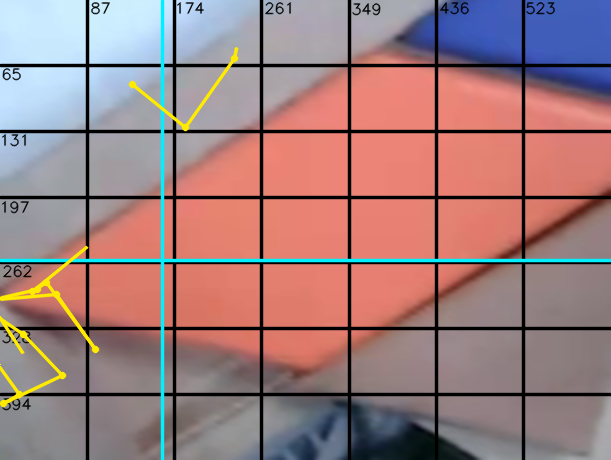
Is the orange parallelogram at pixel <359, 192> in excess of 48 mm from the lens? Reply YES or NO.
YES
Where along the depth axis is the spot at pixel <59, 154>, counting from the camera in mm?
Close to 108 mm.
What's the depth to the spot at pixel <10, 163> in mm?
Its depth is about 112 mm.
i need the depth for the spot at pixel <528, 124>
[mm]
That's 101 mm.
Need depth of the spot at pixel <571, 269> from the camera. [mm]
Maybe 106 mm.
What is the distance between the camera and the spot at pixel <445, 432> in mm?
It's roughly 117 mm from the lens.
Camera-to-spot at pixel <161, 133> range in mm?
Close to 105 mm.
